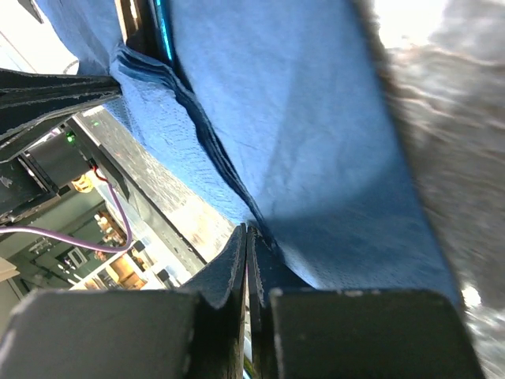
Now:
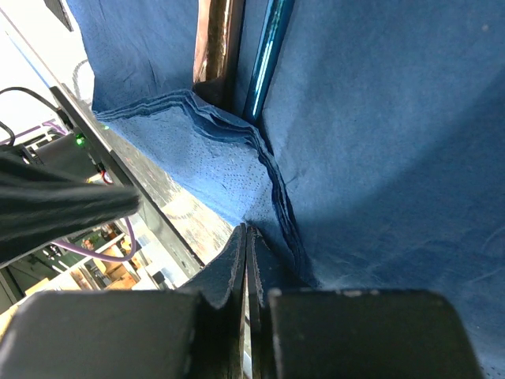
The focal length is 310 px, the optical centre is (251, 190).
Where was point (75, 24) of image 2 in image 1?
[43, 15]
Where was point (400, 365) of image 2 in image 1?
on the gripper
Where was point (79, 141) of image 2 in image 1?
[69, 139]
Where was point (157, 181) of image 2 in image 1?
[137, 164]
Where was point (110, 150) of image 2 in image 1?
[98, 144]
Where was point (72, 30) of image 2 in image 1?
[42, 22]
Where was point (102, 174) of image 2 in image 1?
[94, 169]
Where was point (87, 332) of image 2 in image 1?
on the gripper
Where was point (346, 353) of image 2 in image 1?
on the gripper
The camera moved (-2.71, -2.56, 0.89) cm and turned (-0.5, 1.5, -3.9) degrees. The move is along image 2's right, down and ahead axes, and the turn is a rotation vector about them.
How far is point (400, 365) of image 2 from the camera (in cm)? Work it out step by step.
Same point in image 1: it moves with the camera, so can't triangulate
Depth: about 3.0 cm
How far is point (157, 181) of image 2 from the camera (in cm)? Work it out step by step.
Same point in image 1: (137, 164)
Lens distortion: small
With the camera's turn undone = (137, 164) rotated by (0.5, -1.5, 3.9) degrees = (130, 153)
Disparity in y = 153 - 181 = -28 px
Pixels from centre = 153 - 190 = -37 px
Depth = (focal length * move down - pixels from centre * move ahead) / disparity = (310 * (-2.56) - (-37) * 0.89) / (-28) = (-793.6 - (-32.93)) / (-28) = -760.67 / (-28) = 27.2 cm
